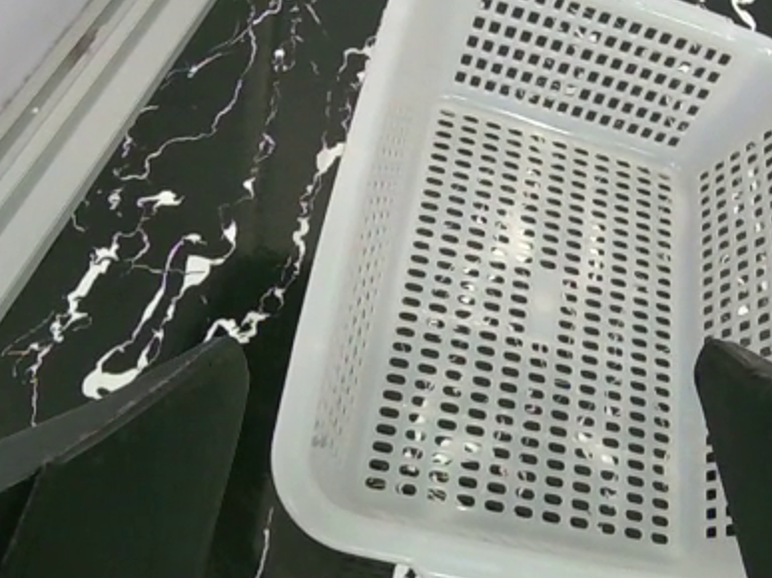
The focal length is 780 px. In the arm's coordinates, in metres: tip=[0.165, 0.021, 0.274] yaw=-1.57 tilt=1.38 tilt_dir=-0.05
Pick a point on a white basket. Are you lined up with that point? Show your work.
White basket: pixel (585, 190)
Spot straight below the gripper: (359, 522)
Offset right in the picture: about 0.142 m
Offset up in the picture: about 0.241 m
Picture right, in the arm's axes = (cos(yaw), sin(yaw)) = (cos(-1.57), sin(-1.57)) = (0.001, -1.000)
Picture up, in the arm's axes = (-sin(yaw), cos(yaw)) = (1.000, 0.001)
Move = offset right * picture right + offset up * picture up = 0.142 * (0.001, -1.000) + 0.241 * (1.000, 0.001) = (0.241, -0.142) m
Goal = tip + move = (0.165, 0.021) + (0.241, -0.142) = (0.406, -0.121) m
Distance to move = sqrt(0.241^2 + (-0.142)^2) = 0.280 m
Lined up (within 0.02 m)? 0.280 >= 0.02, so no
